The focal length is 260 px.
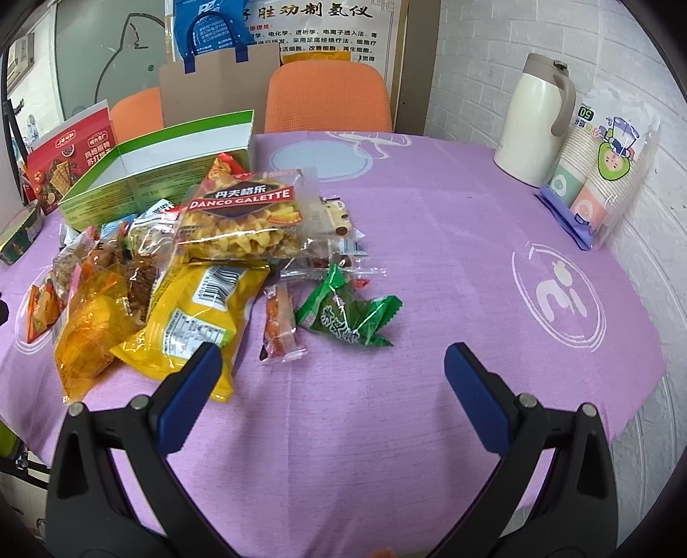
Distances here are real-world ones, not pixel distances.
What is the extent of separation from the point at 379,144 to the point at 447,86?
0.635m

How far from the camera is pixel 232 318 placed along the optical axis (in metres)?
0.158

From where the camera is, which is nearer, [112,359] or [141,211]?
[112,359]

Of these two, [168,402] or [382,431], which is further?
[382,431]

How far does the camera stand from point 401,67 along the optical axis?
808mm

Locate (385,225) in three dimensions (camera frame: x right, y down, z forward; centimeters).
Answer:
(5.5, -4.4, 26.0)

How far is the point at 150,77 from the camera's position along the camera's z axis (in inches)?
29.06

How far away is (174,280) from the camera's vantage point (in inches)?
6.18

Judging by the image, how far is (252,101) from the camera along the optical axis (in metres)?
0.698

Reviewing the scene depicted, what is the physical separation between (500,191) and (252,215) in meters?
0.371

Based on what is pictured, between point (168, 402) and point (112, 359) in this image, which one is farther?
point (112, 359)

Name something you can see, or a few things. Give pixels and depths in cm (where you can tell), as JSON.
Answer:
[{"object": "yellow bag", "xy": [193, 318], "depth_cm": 14.4}, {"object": "small clear-wrapped snack", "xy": [279, 326]}, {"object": "green wrapped sweet", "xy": [352, 313], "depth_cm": 15.1}, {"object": "Danco Galette pack", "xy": [245, 215], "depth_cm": 16.7}]

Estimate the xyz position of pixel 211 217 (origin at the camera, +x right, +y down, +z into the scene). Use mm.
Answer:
(-81, -36, 165)

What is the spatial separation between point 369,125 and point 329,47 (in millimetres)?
462

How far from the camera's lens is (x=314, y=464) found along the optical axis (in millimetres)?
117

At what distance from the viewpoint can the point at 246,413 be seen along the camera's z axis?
0.135 metres

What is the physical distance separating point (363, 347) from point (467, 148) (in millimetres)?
502

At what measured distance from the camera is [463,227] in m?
0.265
